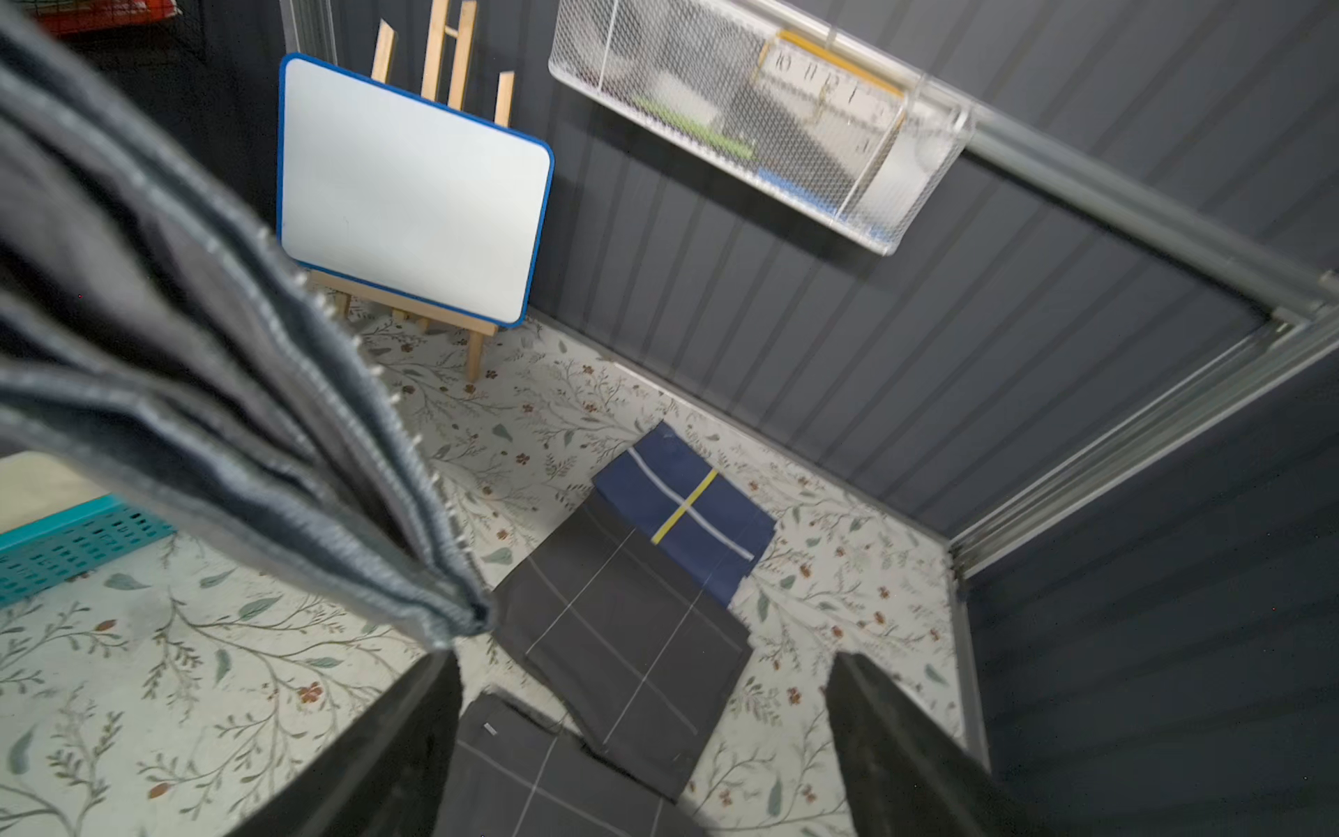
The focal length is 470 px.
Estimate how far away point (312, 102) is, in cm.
50.8
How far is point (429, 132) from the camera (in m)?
0.52
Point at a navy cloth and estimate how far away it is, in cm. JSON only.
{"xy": [653, 478], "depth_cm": 60.8}
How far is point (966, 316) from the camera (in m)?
0.57
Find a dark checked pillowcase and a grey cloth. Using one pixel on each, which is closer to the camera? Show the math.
Dark checked pillowcase: at (611, 623), depth ~ 47.2 cm
Grey cloth: at (527, 786), depth ~ 37.2 cm
Compare the depths: 37.2 < 47.2
Closer to the camera: grey cloth
